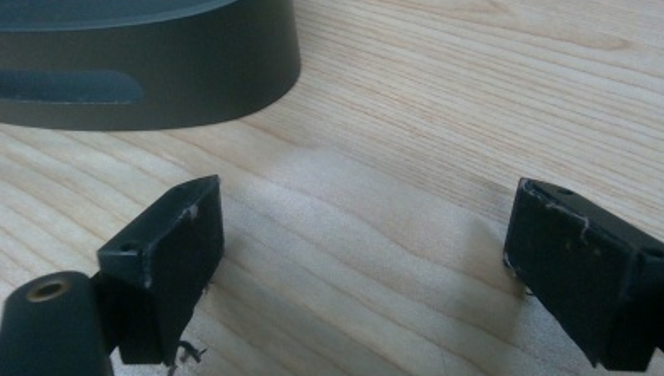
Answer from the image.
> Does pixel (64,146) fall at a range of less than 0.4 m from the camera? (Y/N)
Y.
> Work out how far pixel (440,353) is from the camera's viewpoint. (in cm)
12.1
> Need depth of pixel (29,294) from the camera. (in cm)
6.3
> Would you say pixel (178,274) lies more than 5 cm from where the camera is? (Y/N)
Y.
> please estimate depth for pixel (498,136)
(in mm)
158
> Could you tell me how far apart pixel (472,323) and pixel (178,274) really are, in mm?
97
